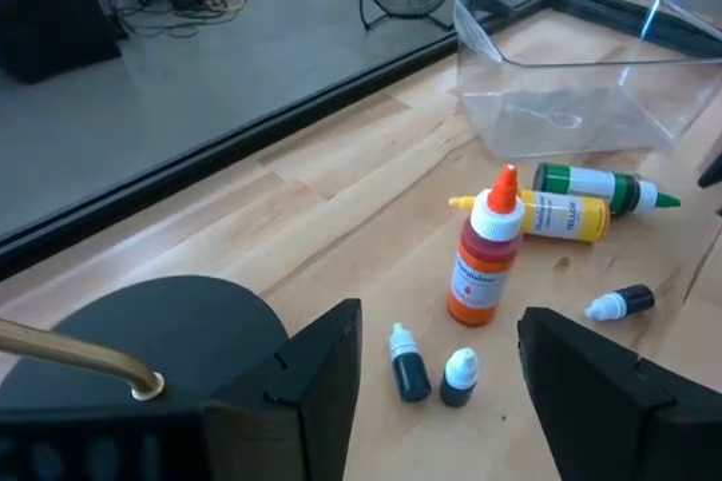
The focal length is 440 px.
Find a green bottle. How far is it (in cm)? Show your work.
Location: (633, 194)
Endpoints: (534, 182), (680, 203)
Apparent span = √((680 - 534)² + (203 - 182)²) = 148 px
Physical span ≈ 13.5 cm
Depth = focal length × physical span / apparent span = 440 × 13.5 / 148 = 40.1 cm
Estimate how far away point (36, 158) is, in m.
1.594
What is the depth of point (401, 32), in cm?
273.4
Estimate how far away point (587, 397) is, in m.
0.075
